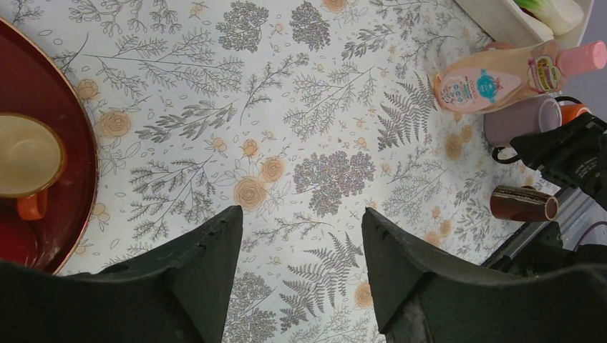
Does dragging the red plate at (39,96) rightward take it away from the middle of the image?
[A] yes
[B] no
[B] no
If a marble started at the mug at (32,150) and rolled straight toward the right edge of the photo, would it cross the photo's centre line?
[A] no
[B] yes
[B] yes
